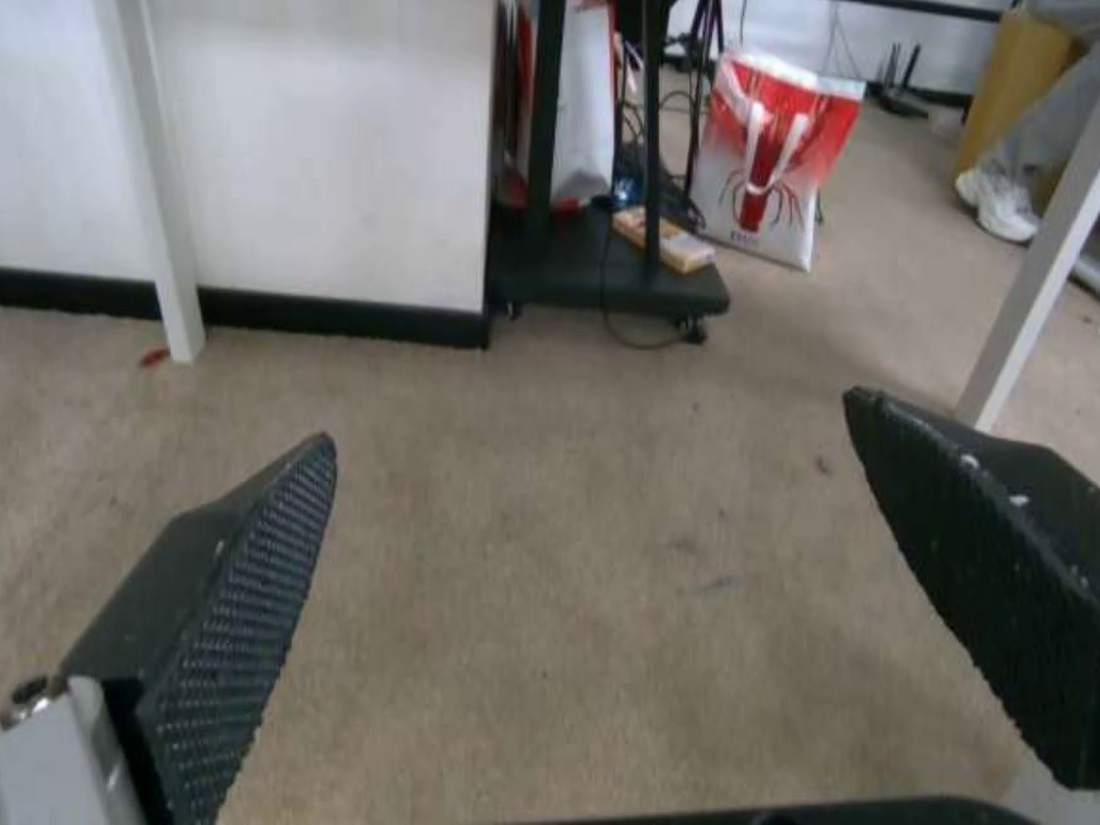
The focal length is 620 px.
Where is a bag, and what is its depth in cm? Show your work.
Pixel: (781, 119)
Endpoints: (704, 137), (827, 174)
Span in the image = √((827 - 704)² + (174 - 137)²) = 128 px
Physical span ≈ 25.3 cm
Depth = focal length × physical span / span in the image = 620 × 25.3 / 128 = 122.5 cm
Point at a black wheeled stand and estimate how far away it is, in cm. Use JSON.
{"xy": [557, 260], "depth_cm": 104.7}
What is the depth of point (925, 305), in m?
1.29
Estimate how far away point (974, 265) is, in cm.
148.0
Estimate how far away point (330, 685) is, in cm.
56.1
